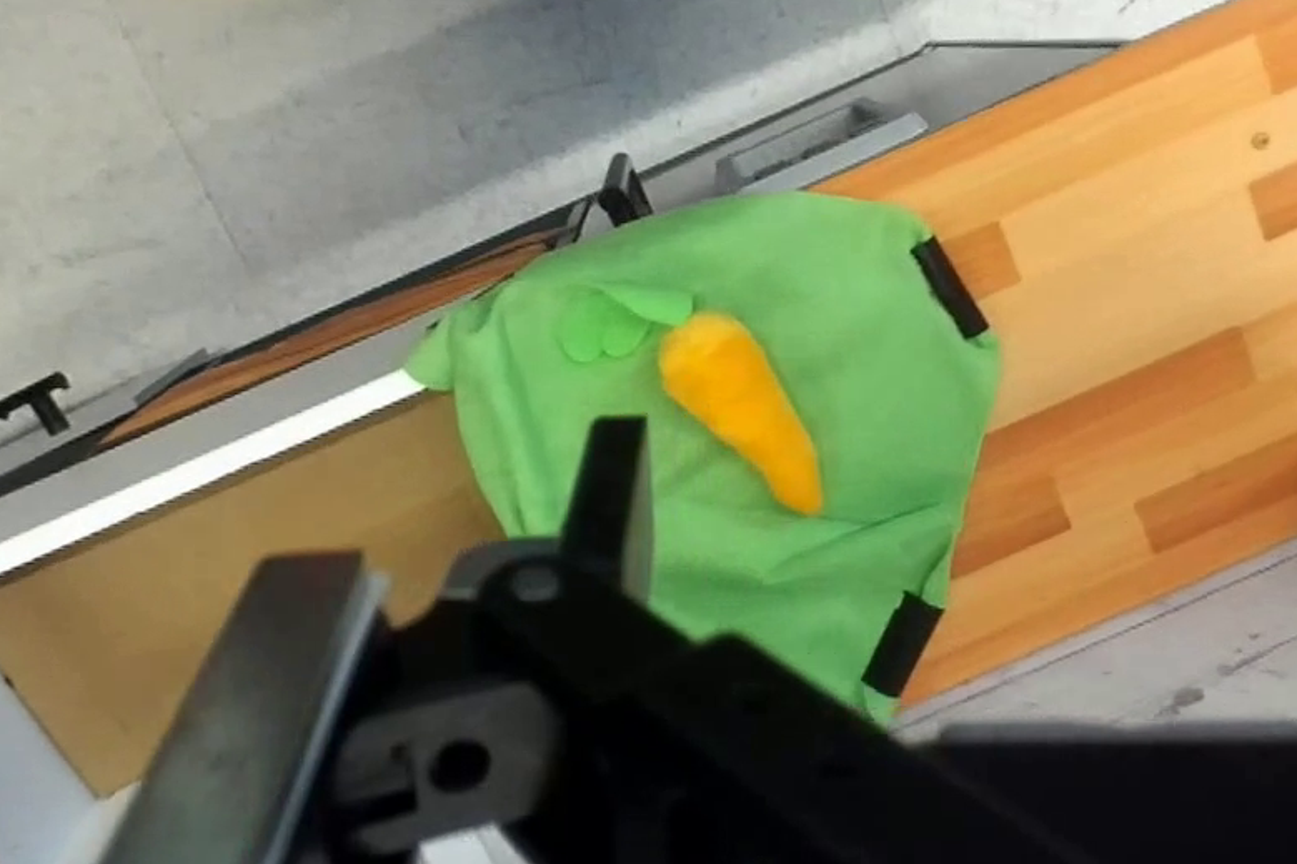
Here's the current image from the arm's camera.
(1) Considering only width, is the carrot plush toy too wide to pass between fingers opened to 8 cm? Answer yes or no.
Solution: no
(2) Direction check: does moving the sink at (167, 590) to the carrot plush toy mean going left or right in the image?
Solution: right
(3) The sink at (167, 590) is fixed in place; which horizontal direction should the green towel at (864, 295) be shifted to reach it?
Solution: left
